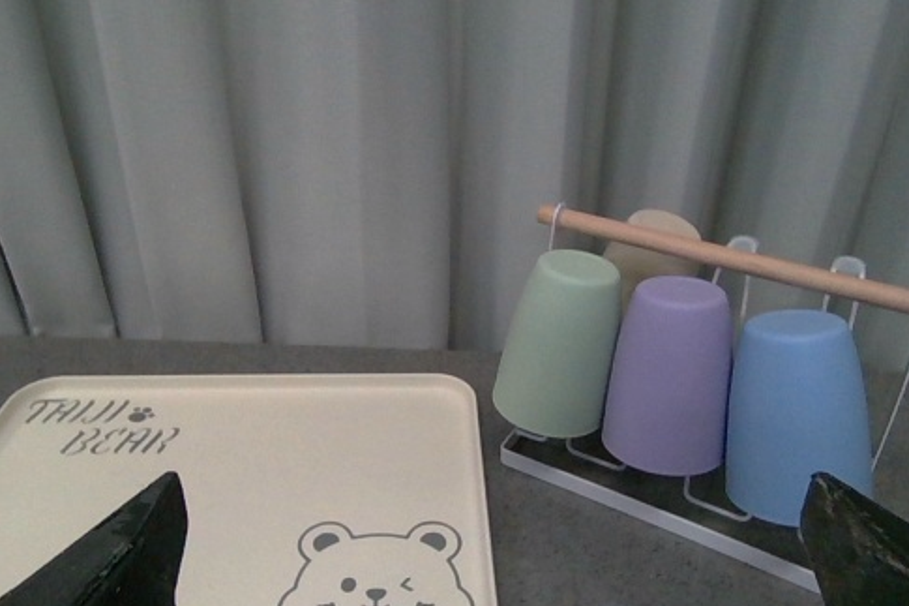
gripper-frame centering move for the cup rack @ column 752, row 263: 19 cm to the right / 12 cm down.
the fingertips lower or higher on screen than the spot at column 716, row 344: Lower.
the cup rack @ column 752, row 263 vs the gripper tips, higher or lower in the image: Higher.
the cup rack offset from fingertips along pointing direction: 32 cm.
